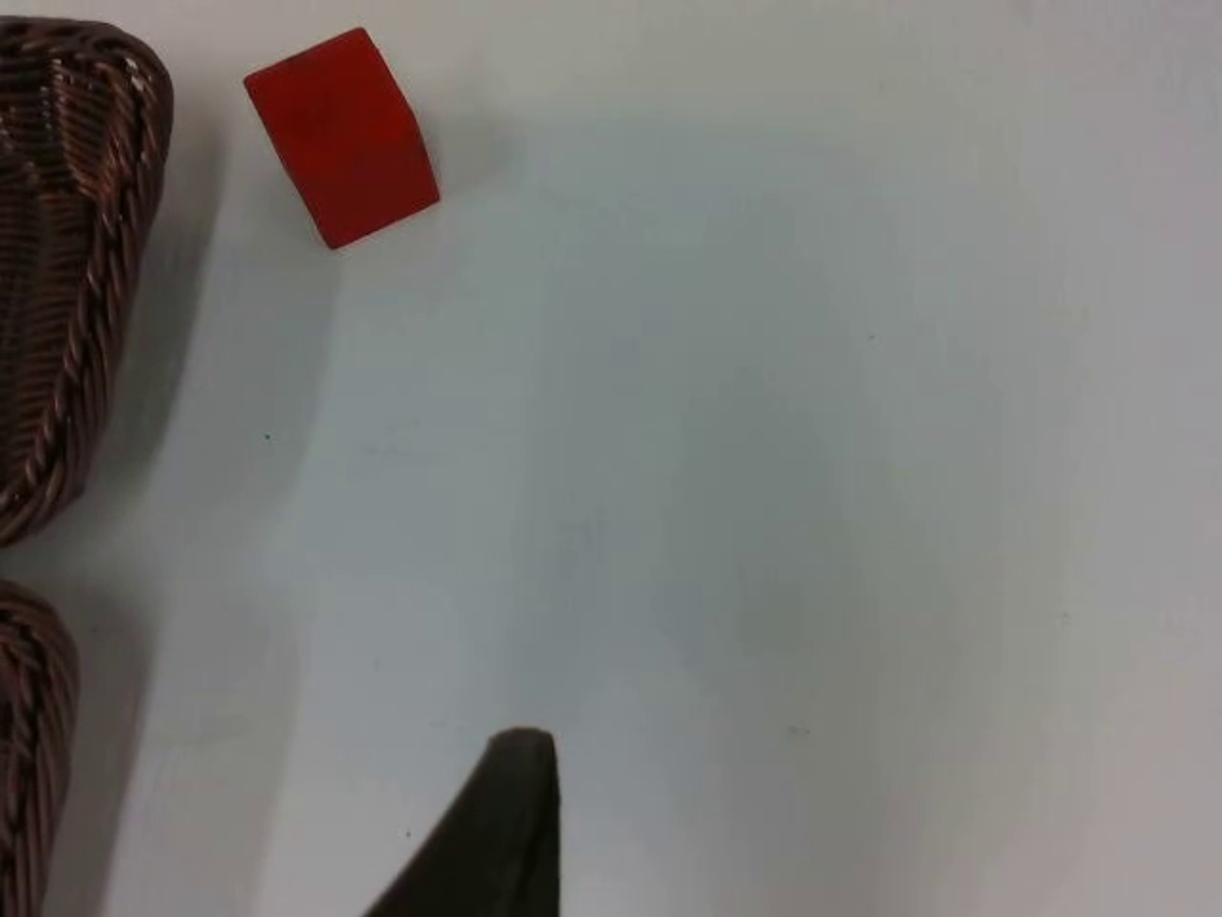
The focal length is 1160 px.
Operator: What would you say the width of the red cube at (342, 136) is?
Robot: 49 mm
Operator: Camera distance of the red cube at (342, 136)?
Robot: 415 mm
